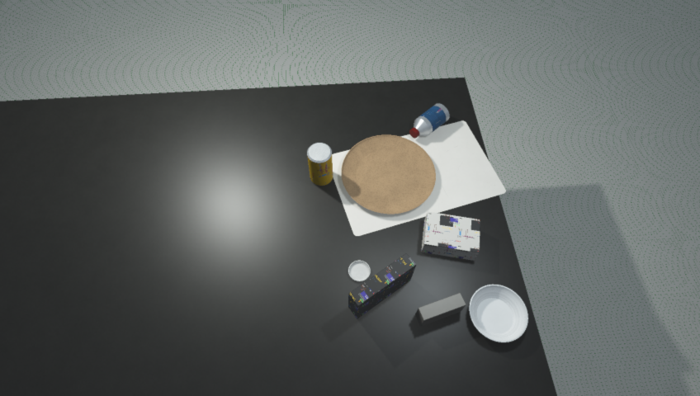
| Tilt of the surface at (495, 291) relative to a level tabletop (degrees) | 50 deg |
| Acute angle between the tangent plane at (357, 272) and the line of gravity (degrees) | 89 deg |
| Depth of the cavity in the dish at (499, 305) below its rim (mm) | 28 millimeters |
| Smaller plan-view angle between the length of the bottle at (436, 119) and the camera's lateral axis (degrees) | 42 deg |
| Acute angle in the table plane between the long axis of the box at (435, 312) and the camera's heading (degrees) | 70 deg |
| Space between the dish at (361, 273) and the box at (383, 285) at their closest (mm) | 30 millimeters |
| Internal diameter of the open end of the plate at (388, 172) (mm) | 267 millimeters |
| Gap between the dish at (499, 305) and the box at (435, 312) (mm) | 13 millimeters |
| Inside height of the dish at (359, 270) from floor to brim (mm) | 6 millimeters |
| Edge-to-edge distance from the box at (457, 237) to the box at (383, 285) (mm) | 74 millimeters |
